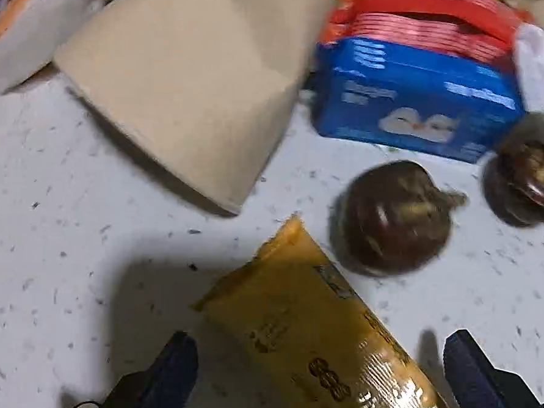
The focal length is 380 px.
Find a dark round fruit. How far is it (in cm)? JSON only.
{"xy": [395, 226], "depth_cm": 11.6}
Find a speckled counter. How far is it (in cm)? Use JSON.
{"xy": [14, 272], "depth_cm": 11.8}
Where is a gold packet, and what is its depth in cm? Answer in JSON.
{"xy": [326, 364], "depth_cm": 10.8}
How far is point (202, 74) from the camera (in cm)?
10.7
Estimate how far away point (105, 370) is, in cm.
11.1
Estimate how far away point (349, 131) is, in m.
0.154
